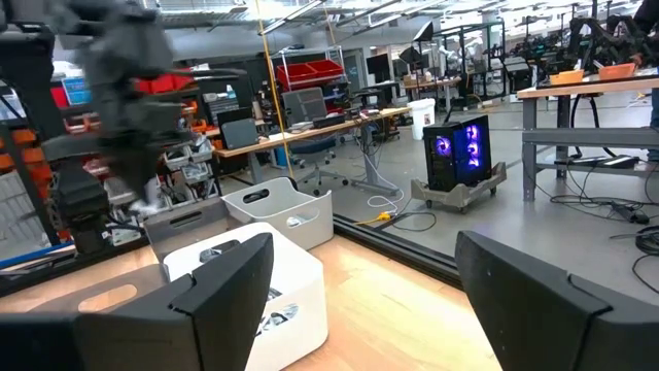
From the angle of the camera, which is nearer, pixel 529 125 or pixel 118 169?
pixel 118 169

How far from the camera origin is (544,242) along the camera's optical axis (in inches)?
69.43

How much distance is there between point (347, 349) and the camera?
0.320 metres

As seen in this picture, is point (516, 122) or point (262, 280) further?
point (516, 122)

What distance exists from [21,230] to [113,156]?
247.5cm

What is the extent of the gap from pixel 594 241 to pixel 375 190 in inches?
64.89

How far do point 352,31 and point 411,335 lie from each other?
4.595 m

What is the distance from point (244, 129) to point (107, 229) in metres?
1.517

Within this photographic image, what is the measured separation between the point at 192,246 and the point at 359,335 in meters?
0.213

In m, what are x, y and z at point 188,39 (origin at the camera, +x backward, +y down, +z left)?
(-3.965, -1.759, 1.689)

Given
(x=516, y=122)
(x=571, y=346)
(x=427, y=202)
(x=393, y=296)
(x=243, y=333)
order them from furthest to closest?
(x=516, y=122) → (x=427, y=202) → (x=393, y=296) → (x=243, y=333) → (x=571, y=346)

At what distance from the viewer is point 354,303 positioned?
388mm

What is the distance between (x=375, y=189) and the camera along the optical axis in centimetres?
302.4

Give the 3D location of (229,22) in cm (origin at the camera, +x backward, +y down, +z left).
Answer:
(-407.7, -202.3, 124.1)

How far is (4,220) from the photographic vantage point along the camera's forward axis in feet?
6.805

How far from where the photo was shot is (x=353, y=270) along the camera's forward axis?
1.503 feet

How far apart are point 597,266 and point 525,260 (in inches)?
74.28

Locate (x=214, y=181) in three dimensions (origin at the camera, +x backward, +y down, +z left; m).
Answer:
(-2.116, -0.031, 0.732)

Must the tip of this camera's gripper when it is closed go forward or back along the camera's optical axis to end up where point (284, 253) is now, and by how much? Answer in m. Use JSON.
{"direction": "forward", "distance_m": 0.243}

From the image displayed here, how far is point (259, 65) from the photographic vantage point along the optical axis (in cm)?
367.9

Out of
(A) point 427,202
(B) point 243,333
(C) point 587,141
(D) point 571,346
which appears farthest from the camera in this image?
(A) point 427,202

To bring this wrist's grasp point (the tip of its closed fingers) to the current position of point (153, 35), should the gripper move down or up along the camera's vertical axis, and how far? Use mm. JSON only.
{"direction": "up", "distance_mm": 192}

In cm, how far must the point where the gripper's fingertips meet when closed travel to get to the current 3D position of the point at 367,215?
240.5

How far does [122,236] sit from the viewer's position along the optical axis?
700 millimetres

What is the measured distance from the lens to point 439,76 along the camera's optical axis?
429.3 centimetres

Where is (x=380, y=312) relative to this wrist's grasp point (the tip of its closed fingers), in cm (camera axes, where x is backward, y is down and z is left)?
(-25.6, 12.0, -4.5)
